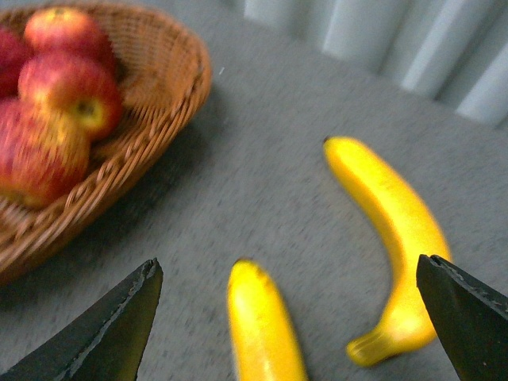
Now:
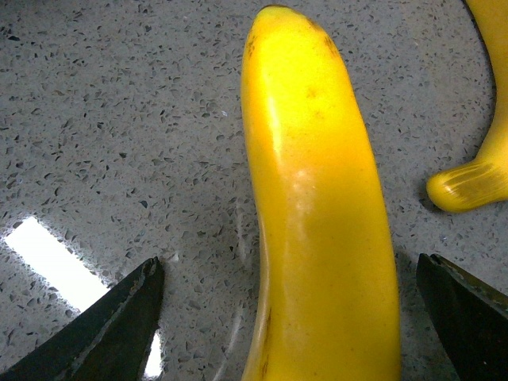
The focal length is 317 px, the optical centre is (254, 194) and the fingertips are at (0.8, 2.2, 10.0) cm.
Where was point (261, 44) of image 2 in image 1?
[235, 286]
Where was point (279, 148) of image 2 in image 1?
[245, 347]
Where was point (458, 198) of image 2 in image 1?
[362, 358]
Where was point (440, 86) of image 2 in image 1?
[355, 273]
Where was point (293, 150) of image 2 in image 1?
[252, 348]
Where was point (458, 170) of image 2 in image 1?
[362, 337]
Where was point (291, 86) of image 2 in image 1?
[250, 312]
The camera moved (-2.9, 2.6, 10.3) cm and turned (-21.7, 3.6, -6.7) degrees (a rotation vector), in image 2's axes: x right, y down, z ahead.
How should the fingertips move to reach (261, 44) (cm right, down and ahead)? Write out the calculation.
Same point in image 1: (235, 286)
Lens distortion: small
Corrected for the turn = (235, 286) rotated by (21.7, -3.6, 6.7) degrees = (212, 160)
Disparity in y = 160 - 44 = 116 px
Pixels from centre = 160 - 194 = -34 px
Depth = (focal length * move down - pixels from centre * move ahead) / disparity = (317 * 2.6 - (-34) * 10.3) / 116 = (824.2 - (-350.2)) / 116 = 1174.4 / 116 = 10.1 cm
Right of the camera = (x - centre x) * depth / focal length = (261 - 254) * 10.1 / 317 = 0.2 cm
Down from the camera = (y - centre y) * depth / focal length = (44 - 194) * 10.1 / 317 = -4.8 cm
Offset = (right, down, depth) - fingertips = (0.2, -4.8, 10.1) - (0.8, 2.2, 10.0) = (-0.6, -7.0, 0.1) cm
Between the fingers? no
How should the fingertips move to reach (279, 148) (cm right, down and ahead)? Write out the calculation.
Same point in image 1: (245, 347)
Lens distortion: small
Corrected for the turn = (245, 347) rotated by (21.7, -3.6, 6.7) degrees = (217, 214)
Disparity in y = 214 - 148 = 66 px
Pixels from centre = 214 - 194 = 20 px
Depth = (focal length * move down - pixels from centre * move ahead) / disparity = (317 * 2.6 - 20 * 10.3) / 66 = (824.2 - 206) / 66 = 618.2 / 66 = 9.4 cm
Right of the camera = (x - centre x) * depth / focal length = (279 - 254) * 9.4 / 317 = 0.7 cm
Down from the camera = (y - centre y) * depth / focal length = (148 - 194) * 9.4 / 317 = -1.4 cm
Offset = (right, down, depth) - fingertips = (0.7, -1.4, 9.4) - (0.8, 2.2, 10.0) = (-0.1, -3.6, -0.6) cm
Between the fingers? no
